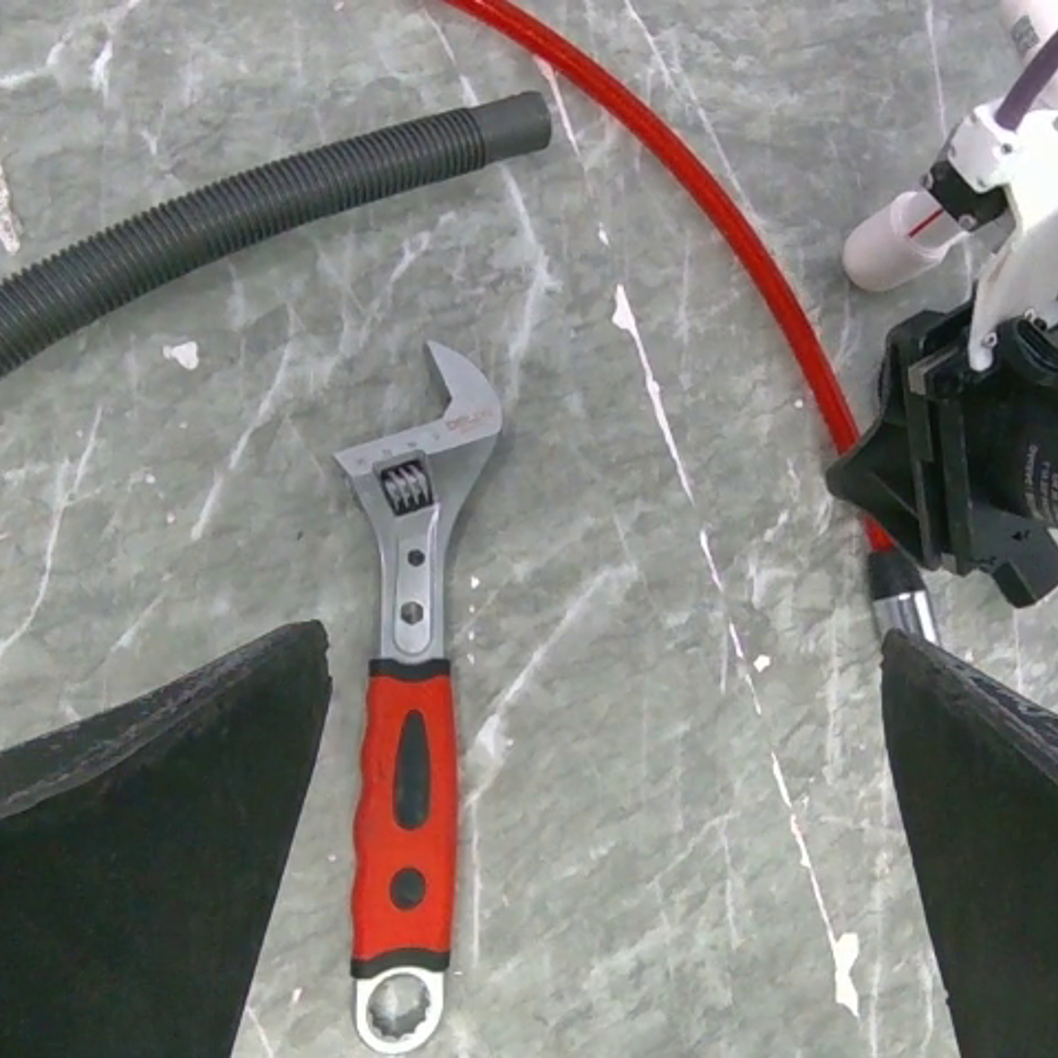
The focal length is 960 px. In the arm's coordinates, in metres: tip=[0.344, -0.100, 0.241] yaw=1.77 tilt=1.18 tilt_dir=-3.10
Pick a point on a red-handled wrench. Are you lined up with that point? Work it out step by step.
Red-handled wrench: at (406, 750)
Going straight down, the gripper lands at: (415, 723)
Gap right in the image ≈ -0.002 m
Gap up in the image ≈ -0.010 m
Image right, in the arm's axes = (cos(yaw), sin(yaw)) = (cos(1.77), sin(1.77)) = (-0.198, 0.980)
Image up, in the arm's axes = (-sin(yaw), cos(yaw)) = (-0.980, -0.198)
Move = gap right * image right + gap up * image up = -0.002 * (-0.198, 0.980) + (-0.010) * (-0.980, -0.198) = (0.010, 0.000) m
Target = tip + move = (0.344, -0.100) + (0.010, 0.000) = (0.354, -0.100) m
Length of the move = sqrt(0.010^2 + 0.000^2) = 0.010 m
Lined up (within 0.02 m)? 0.010 < 0.02, so yes
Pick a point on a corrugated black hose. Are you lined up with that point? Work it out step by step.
Corrugated black hose: at (40, 309)
Going straight down, the gripper lands at: (415, 723)
Gap right in the image ≈ -0.137 m
Gap up in the image ≈ 0.132 m
Image right, in the arm's axes = (cos(yaw), sin(yaw)) = (cos(1.77), sin(1.77)) = (-0.198, 0.980)
Image up, in the arm's axes = (-sin(yaw), cos(yaw)) = (-0.980, -0.198)
Move = gap right * image right + gap up * image up = -0.137 * (-0.198, 0.980) + 0.132 * (-0.980, -0.198) = (-0.102, -0.160) m
Target = tip + move = (0.344, -0.100) + (-0.102, -0.160) = (0.242, -0.260) m
Length of the move = sqrt((-0.102)^2 + (-0.160)^2) = 0.190 m
Lined up (within 0.02 m)? 0.190 >= 0.02, so no
